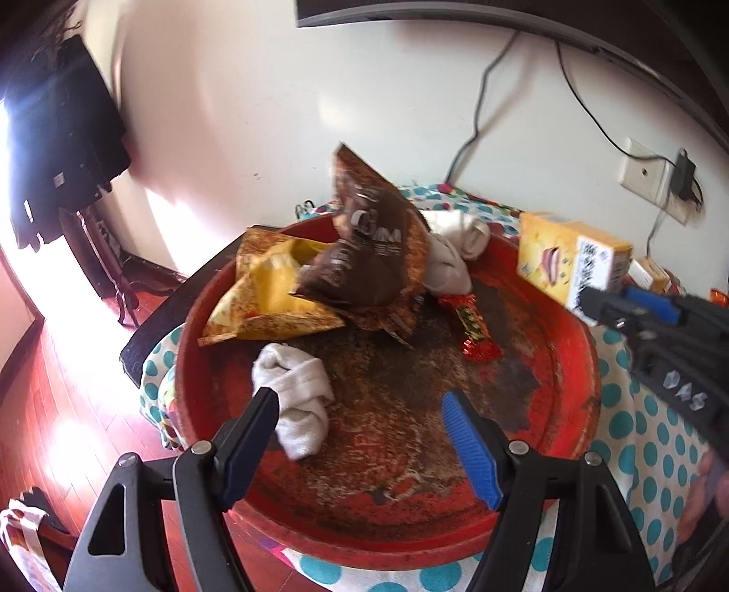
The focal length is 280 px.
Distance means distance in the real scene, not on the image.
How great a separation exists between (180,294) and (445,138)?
59.2cm

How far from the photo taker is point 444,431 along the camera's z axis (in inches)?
6.60

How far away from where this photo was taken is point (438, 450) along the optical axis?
0.519 feet

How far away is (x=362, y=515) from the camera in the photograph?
0.430 ft

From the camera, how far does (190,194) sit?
0.741 m

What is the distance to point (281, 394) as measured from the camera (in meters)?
0.153

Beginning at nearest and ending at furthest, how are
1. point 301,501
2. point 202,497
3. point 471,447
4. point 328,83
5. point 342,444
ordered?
point 202,497 → point 471,447 → point 301,501 → point 342,444 → point 328,83

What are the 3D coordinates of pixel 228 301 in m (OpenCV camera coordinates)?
(-0.098, -0.010, 0.194)

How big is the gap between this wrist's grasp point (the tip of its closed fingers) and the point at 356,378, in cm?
7.1

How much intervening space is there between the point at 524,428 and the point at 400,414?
0.299ft

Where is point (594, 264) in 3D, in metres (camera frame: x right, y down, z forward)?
(0.133, -0.028, 0.115)

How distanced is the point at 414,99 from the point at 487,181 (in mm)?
182

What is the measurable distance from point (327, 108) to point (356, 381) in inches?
19.00

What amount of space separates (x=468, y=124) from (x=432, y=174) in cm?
11.3

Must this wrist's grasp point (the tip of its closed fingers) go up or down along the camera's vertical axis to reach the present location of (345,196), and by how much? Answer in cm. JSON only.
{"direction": "up", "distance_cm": 10.9}

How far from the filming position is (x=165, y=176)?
0.736m

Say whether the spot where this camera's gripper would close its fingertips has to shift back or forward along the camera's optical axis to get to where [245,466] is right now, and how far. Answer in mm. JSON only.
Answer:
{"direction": "back", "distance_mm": 59}

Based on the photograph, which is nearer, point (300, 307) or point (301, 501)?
point (301, 501)

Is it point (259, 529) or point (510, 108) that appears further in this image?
point (510, 108)

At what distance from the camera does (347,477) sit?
0.490 feet

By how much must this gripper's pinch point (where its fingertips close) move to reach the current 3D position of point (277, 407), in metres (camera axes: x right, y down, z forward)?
(-0.032, 0.002, -0.027)

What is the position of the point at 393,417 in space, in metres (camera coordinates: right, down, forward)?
(0.023, 0.069, 0.178)

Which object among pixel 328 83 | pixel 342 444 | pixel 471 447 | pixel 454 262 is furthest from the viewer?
pixel 328 83

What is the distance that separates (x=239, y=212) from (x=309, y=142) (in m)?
0.334

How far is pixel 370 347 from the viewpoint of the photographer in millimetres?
219

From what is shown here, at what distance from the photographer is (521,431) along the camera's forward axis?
15.9cm
